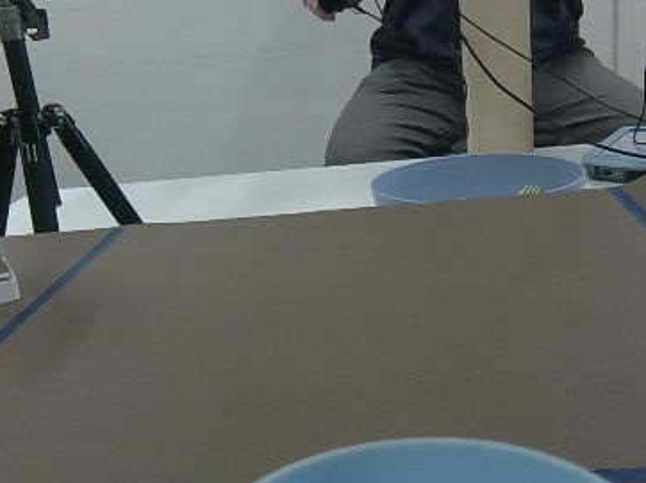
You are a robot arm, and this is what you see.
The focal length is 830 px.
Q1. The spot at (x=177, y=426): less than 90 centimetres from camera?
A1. Yes

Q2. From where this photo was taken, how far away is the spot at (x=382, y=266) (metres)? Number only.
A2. 0.534

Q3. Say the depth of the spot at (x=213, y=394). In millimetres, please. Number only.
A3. 384

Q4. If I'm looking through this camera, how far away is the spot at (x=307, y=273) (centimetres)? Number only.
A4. 53.8

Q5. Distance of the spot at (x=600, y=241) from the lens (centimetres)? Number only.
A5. 53.2

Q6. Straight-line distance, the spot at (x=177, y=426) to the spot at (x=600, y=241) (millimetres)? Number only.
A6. 309

